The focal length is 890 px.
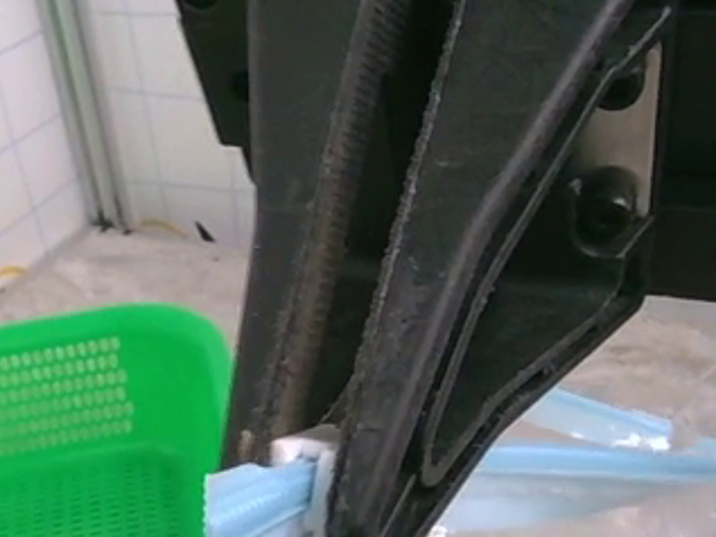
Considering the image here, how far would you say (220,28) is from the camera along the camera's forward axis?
0.447 ft

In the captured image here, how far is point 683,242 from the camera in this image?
0.469ft

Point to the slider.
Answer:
[701,465]

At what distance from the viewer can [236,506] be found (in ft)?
0.277

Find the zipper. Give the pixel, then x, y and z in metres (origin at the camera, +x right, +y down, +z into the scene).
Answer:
(260,504), at (-0.010, 0.024, 0.086)

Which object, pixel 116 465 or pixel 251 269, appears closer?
pixel 251 269

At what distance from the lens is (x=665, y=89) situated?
0.119 metres

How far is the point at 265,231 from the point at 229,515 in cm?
3.3

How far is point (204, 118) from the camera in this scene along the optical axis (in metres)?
0.861

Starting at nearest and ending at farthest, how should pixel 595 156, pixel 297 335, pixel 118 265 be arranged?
1. pixel 297 335
2. pixel 595 156
3. pixel 118 265

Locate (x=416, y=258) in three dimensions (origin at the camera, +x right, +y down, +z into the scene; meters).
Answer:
(0.006, -0.001, 0.094)

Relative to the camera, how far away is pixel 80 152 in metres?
0.909

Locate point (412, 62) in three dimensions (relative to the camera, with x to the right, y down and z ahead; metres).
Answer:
(0.007, -0.028, 0.126)

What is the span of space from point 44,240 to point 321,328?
33.24 inches

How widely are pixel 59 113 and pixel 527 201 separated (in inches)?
33.77

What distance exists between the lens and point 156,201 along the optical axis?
942 millimetres

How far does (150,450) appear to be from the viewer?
57.7 centimetres

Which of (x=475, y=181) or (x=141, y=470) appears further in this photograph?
(x=141, y=470)
